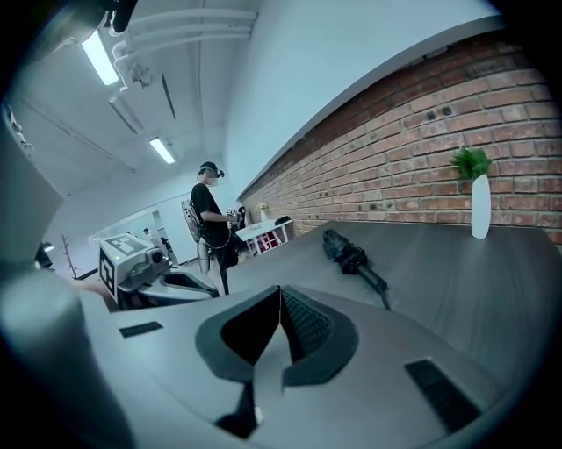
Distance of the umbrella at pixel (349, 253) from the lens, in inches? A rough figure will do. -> 15
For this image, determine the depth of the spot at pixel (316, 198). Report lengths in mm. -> 1076
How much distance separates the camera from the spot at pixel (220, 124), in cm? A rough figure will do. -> 257
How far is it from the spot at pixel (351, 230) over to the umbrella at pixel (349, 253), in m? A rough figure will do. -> 0.38
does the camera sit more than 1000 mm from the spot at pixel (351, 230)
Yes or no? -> no
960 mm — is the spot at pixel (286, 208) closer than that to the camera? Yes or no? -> no
